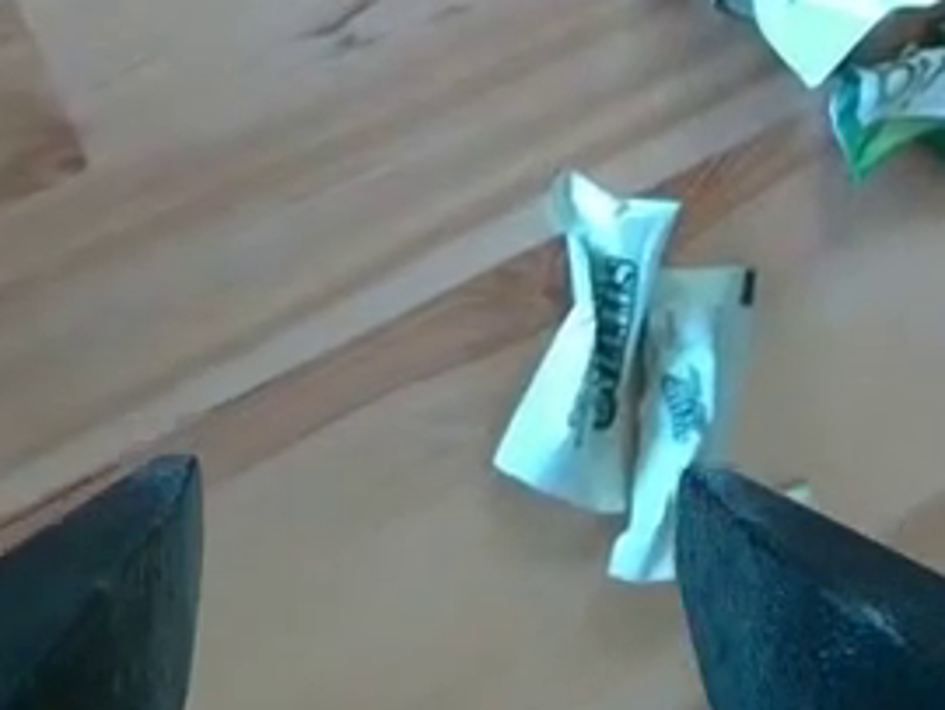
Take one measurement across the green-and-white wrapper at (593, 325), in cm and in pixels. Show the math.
Physical size ≈ 5.7 cm
Edge pixels: (557, 499), (621, 198)
Size in pixels = √((621 - 557)² + (499 - 198)²) = 308 px
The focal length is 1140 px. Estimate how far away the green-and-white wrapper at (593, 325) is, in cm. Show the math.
Depth = focal length × physical size / size in pixels = 1140 × 5.7 / 308 = 21.1 cm
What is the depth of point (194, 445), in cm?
18.9
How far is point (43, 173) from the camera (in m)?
0.176
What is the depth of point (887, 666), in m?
0.072
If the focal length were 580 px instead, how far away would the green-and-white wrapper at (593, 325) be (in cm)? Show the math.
Depth = focal length × physical size / size in pixels = 580 × 5.7 / 308 = 10.7 cm
